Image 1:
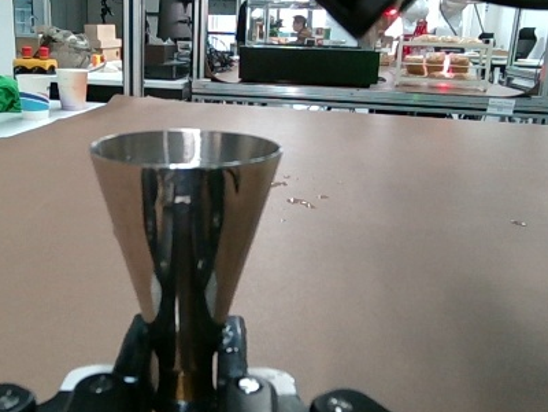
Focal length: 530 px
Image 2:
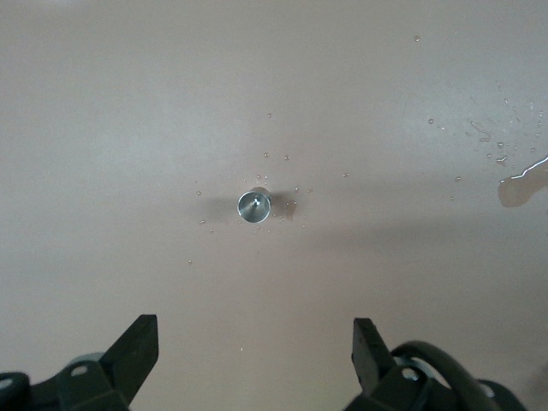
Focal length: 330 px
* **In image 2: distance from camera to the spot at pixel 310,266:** 63 cm
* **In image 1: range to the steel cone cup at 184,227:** 11 cm
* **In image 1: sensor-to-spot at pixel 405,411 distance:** 27 cm
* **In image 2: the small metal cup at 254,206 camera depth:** 51 cm
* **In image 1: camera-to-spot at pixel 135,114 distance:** 104 cm
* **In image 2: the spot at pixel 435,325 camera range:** 64 cm
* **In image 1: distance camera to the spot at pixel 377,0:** 20 cm
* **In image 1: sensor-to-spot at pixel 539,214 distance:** 58 cm
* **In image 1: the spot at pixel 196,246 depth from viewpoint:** 11 cm
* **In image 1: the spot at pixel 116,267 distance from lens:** 39 cm
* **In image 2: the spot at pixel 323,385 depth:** 66 cm
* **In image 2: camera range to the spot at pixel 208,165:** 60 cm
